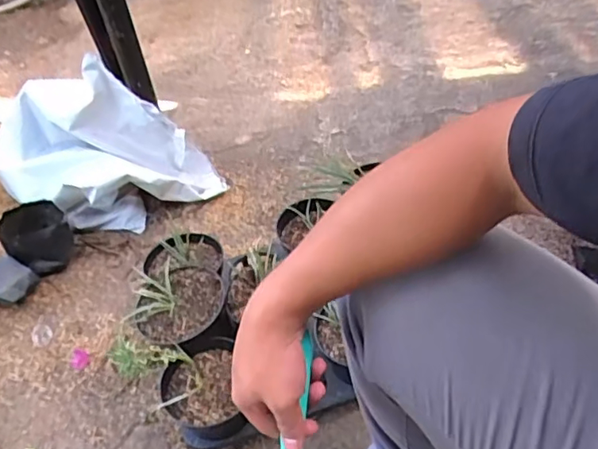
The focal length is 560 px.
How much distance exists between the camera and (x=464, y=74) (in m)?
1.316

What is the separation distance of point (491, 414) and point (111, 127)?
87.4cm

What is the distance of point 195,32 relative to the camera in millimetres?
1737

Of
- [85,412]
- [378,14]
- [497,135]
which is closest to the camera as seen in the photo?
[497,135]

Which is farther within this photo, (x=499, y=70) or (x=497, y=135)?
(x=499, y=70)

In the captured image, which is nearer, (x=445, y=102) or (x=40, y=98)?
(x=40, y=98)

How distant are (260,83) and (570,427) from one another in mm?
1206

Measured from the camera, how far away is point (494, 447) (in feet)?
1.326

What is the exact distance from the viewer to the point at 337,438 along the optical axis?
0.754m

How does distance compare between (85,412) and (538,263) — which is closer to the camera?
(538,263)

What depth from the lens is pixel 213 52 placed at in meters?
1.624

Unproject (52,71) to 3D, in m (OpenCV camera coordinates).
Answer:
(-0.737, -0.460, 1.680)

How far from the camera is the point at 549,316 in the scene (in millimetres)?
389

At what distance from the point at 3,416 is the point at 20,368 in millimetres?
80

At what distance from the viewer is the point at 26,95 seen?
1085mm

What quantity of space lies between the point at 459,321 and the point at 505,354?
39 millimetres

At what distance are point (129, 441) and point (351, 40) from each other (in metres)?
1.167

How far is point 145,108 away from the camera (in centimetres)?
103.2

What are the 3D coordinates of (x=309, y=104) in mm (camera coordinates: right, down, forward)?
(26, -293, 1354)

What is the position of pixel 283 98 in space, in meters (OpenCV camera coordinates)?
(-0.039, -0.312, 1.379)

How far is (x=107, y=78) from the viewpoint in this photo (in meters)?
0.999

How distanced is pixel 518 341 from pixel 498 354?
0.054 feet

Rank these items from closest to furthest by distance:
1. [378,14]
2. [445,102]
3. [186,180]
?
[186,180]
[445,102]
[378,14]
